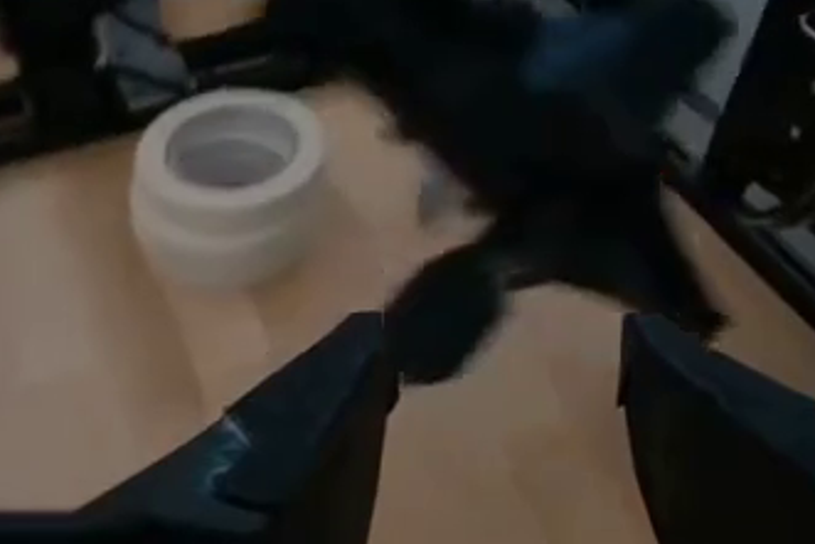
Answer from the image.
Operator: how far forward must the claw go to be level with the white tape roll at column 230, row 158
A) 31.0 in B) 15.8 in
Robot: B)
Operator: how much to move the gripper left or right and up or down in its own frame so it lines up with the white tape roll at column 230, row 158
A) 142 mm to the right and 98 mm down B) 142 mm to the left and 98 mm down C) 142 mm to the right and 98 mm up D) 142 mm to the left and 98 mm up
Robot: B)
